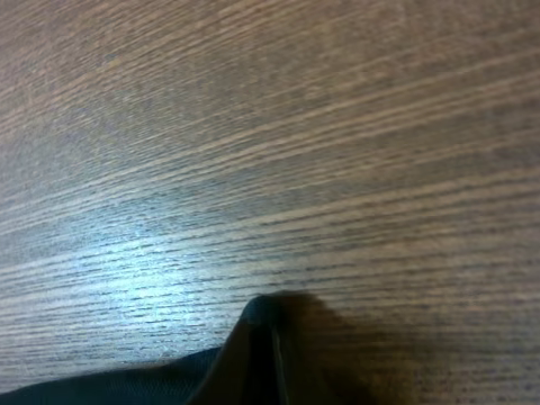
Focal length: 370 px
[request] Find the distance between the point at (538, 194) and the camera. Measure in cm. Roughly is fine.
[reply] Approx. 8 centimetres
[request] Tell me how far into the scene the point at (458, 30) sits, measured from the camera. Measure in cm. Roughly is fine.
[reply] Approx. 9 centimetres
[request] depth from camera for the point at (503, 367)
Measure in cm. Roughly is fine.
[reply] Approx. 8 centimetres
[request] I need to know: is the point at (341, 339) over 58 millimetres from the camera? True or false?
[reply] True
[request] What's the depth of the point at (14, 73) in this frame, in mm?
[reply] Approx. 154 millimetres
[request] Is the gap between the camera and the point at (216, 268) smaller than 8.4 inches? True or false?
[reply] True
